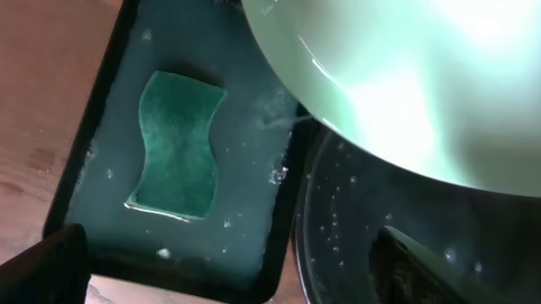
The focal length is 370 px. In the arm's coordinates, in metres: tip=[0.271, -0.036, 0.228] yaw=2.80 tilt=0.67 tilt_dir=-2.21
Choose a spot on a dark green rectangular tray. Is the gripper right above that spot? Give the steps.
Dark green rectangular tray: at (111, 107)
Going straight down, the gripper lands at: (170, 201)
Gap right in the image ≈ -0.052 m
Gap up in the image ≈ 0.079 m
Image right, in the arm's axes = (cos(yaw), sin(yaw)) = (cos(2.80), sin(2.80)) = (-0.942, 0.335)
Image up, in the arm's axes = (-sin(yaw), cos(yaw)) = (-0.335, -0.942)
Move = gap right · image right + gap up · image up = -0.052 · (-0.942, 0.335) + 0.079 · (-0.335, -0.942) = (0.023, -0.092) m
New position = tip + move = (0.271, -0.036) + (0.023, -0.092) = (0.294, -0.128) m
Distance to move = √(0.023² + (-0.092)²) = 0.095 m
Lined up (within 0.02 m)? 0.095 ≥ 0.02, so no
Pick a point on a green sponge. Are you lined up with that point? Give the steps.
Green sponge: at (177, 144)
Going straight down, the gripper lands at: (170, 201)
Gap right in the image ≈ 0.005 m
Gap up in the image ≈ 0.046 m
Image right, in the arm's axes = (cos(yaw), sin(yaw)) = (cos(2.80), sin(2.80)) = (-0.942, 0.335)
Image up, in the arm's axes = (-sin(yaw), cos(yaw)) = (-0.335, -0.942)
Move = gap right · image right + gap up · image up = 0.005 · (-0.942, 0.335) + 0.046 · (-0.335, -0.942) = (-0.020, -0.042) m
New position = tip + move = (0.271, -0.036) + (-0.020, -0.042) = (0.251, -0.078) m
Distance to move = √((-0.020)² + (-0.042)²) = 0.047 m
Lined up (within 0.02 m)? 0.047 ≥ 0.02, so no
